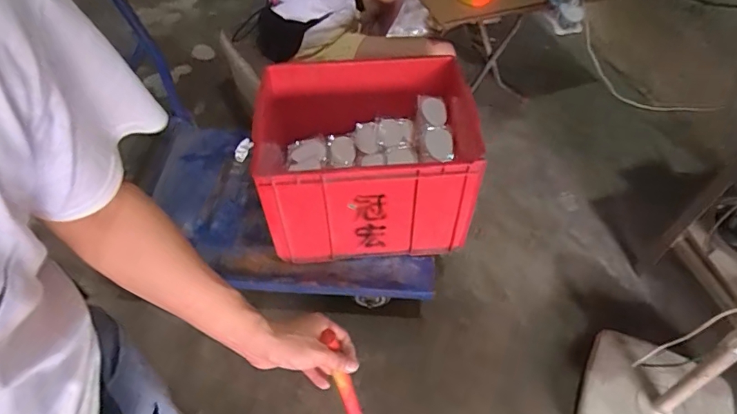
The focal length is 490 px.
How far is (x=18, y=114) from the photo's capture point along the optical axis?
280 mm

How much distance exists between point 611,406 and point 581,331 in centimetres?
22.6

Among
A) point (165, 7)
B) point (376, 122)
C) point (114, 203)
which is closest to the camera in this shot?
point (114, 203)

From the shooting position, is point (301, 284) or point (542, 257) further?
point (542, 257)

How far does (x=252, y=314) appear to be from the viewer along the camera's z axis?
21.51 inches

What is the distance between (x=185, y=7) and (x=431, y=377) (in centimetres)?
224.0

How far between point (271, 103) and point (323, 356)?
0.98m

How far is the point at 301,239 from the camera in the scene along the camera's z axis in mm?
1281

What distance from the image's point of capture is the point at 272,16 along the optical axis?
170.8 centimetres

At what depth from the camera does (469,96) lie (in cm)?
127.7

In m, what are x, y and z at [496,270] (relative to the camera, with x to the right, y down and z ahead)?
(0.404, 0.201, 1.530)

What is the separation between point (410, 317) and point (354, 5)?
1.05 m

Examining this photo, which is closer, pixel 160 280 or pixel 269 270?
pixel 160 280

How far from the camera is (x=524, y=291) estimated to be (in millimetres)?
1494

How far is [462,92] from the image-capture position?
1282 mm

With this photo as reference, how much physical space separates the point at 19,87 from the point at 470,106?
44.55 inches

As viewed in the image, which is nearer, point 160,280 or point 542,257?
point 160,280

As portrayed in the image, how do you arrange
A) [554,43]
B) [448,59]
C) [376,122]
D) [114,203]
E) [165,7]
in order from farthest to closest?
1. [165,7]
2. [554,43]
3. [376,122]
4. [448,59]
5. [114,203]

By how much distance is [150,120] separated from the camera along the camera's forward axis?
1.491 feet

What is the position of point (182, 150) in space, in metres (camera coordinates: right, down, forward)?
(-0.622, -0.190, 1.624)

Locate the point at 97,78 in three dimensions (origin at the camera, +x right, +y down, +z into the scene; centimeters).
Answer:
(-20.5, -9.7, 36.8)

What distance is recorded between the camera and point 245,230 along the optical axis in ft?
4.62

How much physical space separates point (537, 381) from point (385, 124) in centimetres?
85.0
